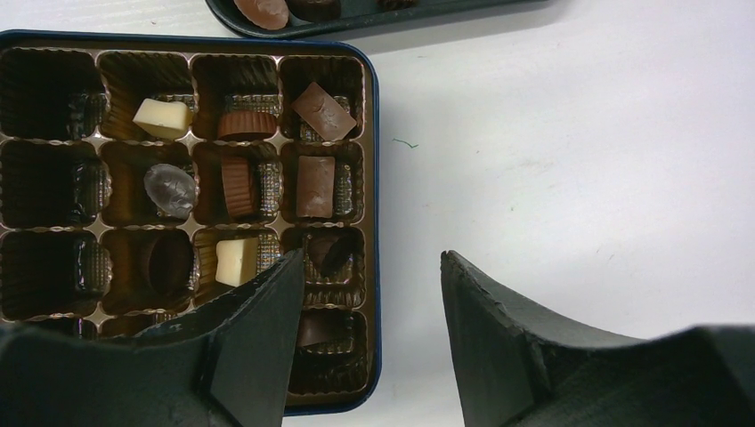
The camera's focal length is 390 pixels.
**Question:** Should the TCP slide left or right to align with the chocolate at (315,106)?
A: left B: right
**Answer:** A

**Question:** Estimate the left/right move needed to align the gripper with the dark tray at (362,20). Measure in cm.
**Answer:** Left 0.6 cm

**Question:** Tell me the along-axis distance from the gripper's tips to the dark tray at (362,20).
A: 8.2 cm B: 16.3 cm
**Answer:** B

